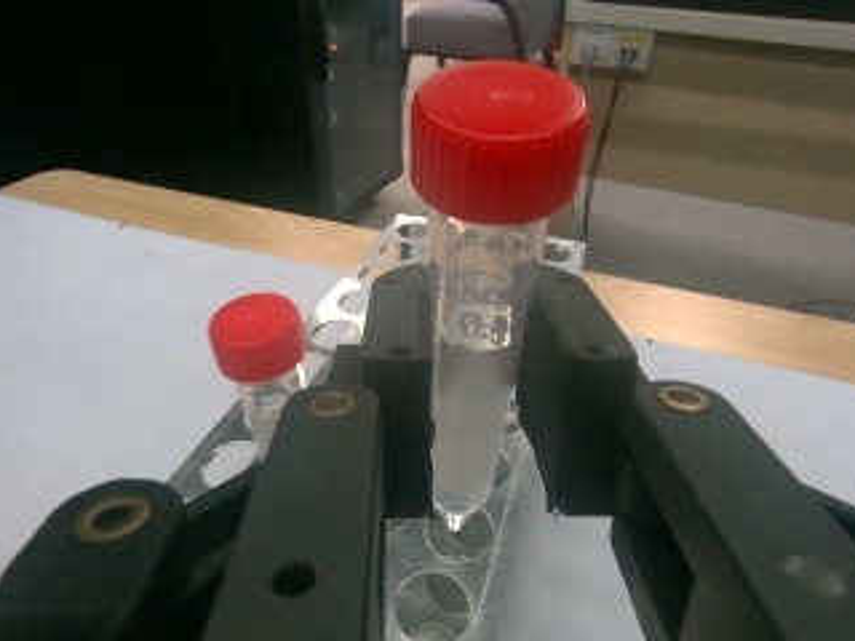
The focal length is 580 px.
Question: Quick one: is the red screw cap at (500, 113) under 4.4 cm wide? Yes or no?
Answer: Yes

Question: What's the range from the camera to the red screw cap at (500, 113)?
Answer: 0.058 m

